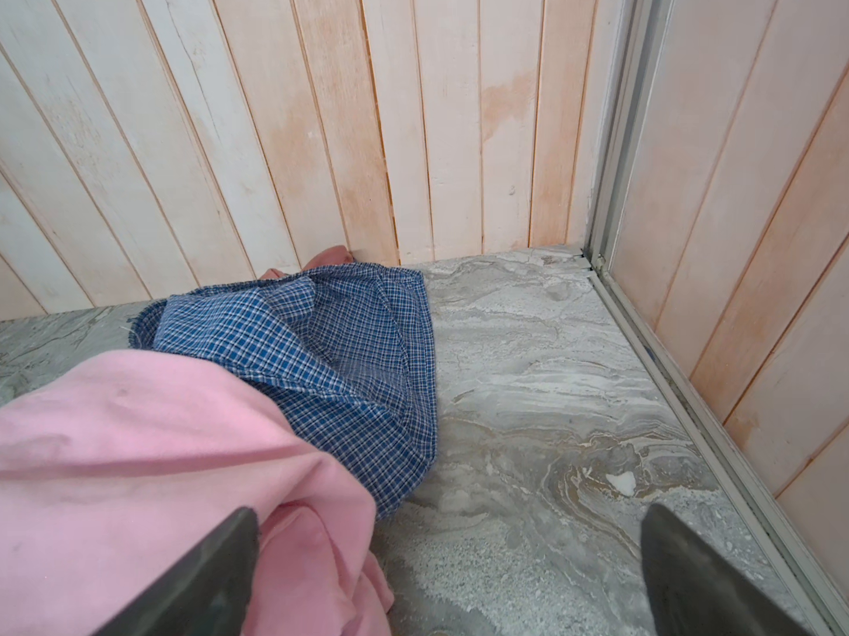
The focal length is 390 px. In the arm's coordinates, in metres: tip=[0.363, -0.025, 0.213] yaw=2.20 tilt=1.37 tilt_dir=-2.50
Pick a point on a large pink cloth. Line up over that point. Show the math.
Large pink cloth: at (79, 489)
Where the gripper would land: below the image
Offset right in the image ≈ -0.134 m
Offset up in the image ≈ 0.030 m
Image right, in the arm's axes = (cos(yaw), sin(yaw)) = (cos(2.20), sin(2.20)) = (-0.589, 0.808)
Image up, in the arm's axes = (-sin(yaw), cos(yaw)) = (-0.808, -0.589)
Move = offset right * image right + offset up * image up = -0.134 * (-0.589, 0.808) + 0.030 * (-0.808, -0.589) = (0.055, -0.126) m
Goal = tip + move = (0.363, -0.025) + (0.055, -0.126) = (0.418, -0.151) m
Length of the move = sqrt(0.055^2 + (-0.126)^2) = 0.137 m
Lined up to begin with (within 0.02 m)? 0.137 >= 0.02, so no
